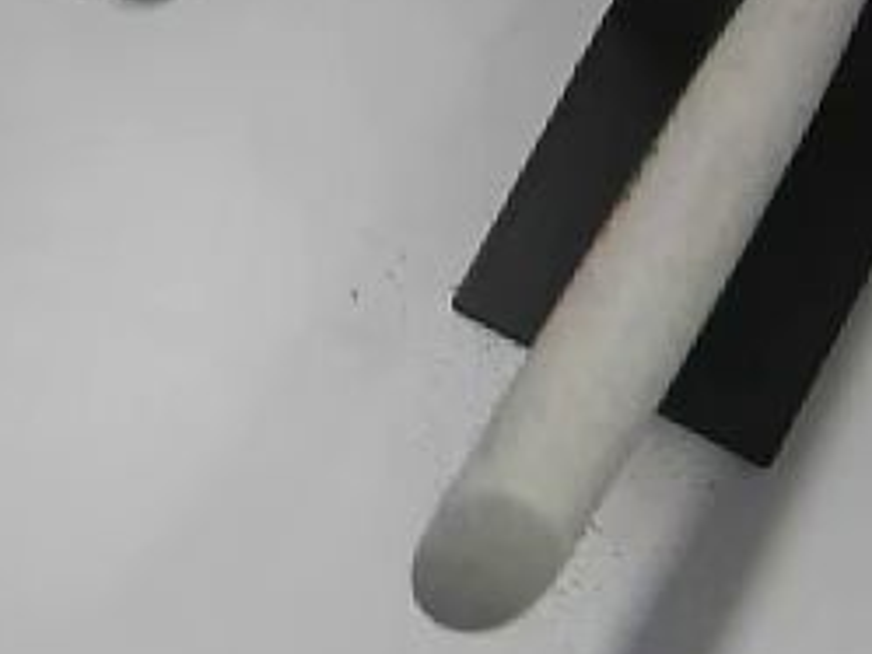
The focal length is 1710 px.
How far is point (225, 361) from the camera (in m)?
0.38
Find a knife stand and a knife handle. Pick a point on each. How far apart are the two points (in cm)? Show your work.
Knife stand: pixel (870, 141), depth ≈ 37.8 cm
Knife handle: pixel (681, 239), depth ≈ 23.0 cm
Gap in the image plane ≈ 7.2 cm
Depth gap = 37.8 - 23.0 = 14.8 cm
Distance = √(gap in the image plane² + depth gap²) = √(7.2² + 14.8²) = 16.5 cm
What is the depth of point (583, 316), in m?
0.23
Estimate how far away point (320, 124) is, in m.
0.38
